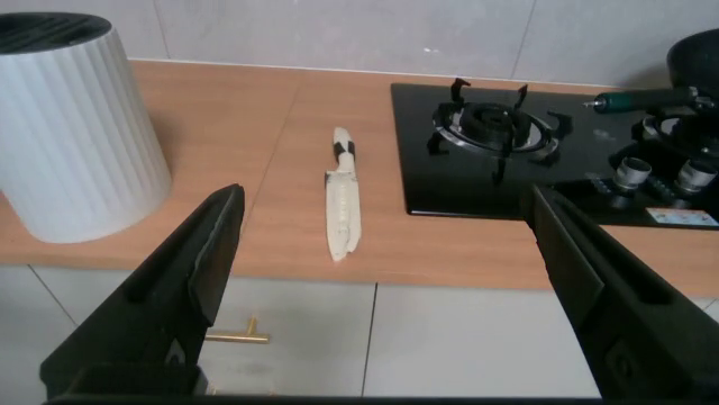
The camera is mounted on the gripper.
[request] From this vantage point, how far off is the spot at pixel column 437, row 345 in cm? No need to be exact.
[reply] 56 cm
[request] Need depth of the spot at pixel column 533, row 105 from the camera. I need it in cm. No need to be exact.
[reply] 69 cm
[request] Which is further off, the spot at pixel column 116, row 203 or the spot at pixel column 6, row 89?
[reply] the spot at pixel column 116, row 203
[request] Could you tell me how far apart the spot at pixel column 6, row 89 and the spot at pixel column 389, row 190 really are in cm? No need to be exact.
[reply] 39 cm
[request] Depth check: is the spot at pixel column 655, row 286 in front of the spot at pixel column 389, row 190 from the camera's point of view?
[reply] yes
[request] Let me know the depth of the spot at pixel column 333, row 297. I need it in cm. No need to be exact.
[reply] 45 cm
